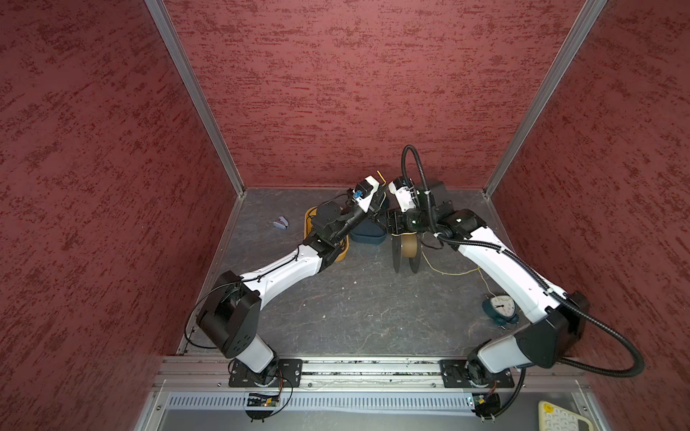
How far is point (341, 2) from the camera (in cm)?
70.8
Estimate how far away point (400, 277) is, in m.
0.962
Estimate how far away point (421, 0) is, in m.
0.704
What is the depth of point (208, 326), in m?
0.462
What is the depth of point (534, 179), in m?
0.969
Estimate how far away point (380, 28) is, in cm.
75.4
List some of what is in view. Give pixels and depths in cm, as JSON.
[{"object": "perforated cable tray", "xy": [236, 403], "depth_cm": 72.2}, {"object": "yellow white calculator", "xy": [551, 417], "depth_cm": 67.7}]
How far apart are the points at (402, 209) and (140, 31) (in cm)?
83.6
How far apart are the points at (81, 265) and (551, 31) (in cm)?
134.4
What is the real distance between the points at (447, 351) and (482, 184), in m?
0.798
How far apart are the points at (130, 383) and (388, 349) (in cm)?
69.6
